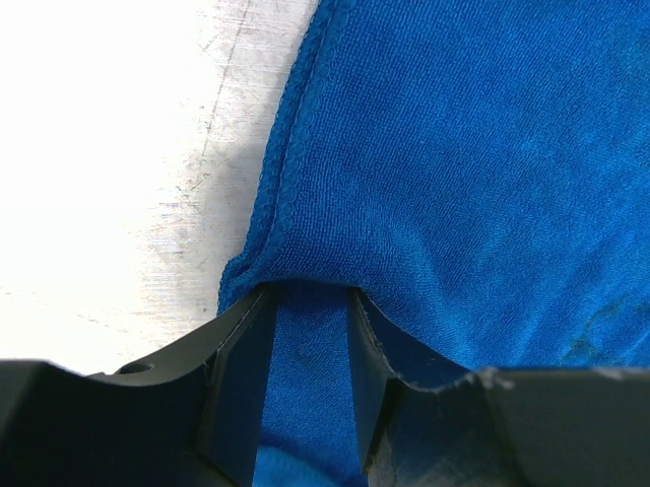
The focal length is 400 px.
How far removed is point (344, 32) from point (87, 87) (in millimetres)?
74

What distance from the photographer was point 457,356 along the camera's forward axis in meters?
0.188

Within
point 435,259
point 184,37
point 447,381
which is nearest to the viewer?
point 447,381

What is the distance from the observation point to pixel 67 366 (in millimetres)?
153

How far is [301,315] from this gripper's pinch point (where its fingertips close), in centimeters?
1.8

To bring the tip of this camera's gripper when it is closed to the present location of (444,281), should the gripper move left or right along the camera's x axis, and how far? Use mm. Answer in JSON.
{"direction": "right", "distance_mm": 56}

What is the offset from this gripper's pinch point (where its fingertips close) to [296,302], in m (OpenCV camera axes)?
(-0.006, 0.005, 0.011)

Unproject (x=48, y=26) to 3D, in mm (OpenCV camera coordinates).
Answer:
(-70, -56, 100)

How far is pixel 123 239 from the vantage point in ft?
0.433

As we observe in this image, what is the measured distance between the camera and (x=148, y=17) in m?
0.103

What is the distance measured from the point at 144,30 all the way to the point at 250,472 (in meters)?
0.122

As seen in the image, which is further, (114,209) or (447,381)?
(114,209)

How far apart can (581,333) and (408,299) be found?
0.098m

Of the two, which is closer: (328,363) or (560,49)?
(560,49)

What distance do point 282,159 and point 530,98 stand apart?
90mm

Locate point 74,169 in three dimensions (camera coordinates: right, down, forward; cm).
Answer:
(-7.4, -2.3, 11.8)

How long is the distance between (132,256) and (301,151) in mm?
67

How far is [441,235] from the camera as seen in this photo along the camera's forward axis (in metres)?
0.158

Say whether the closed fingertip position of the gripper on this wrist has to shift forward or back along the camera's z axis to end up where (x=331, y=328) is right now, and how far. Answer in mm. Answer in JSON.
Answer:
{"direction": "forward", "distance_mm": 21}

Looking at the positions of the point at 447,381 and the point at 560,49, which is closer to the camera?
the point at 447,381

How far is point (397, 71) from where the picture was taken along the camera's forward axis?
0.126 m

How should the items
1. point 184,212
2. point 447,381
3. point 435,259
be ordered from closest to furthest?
point 447,381
point 184,212
point 435,259

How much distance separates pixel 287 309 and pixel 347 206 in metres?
0.050

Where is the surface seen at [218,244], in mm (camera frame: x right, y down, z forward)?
(-36, -1, 139)

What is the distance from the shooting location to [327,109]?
0.415 feet

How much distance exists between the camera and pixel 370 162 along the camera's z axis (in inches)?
5.47

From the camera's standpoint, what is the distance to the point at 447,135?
0.456 feet
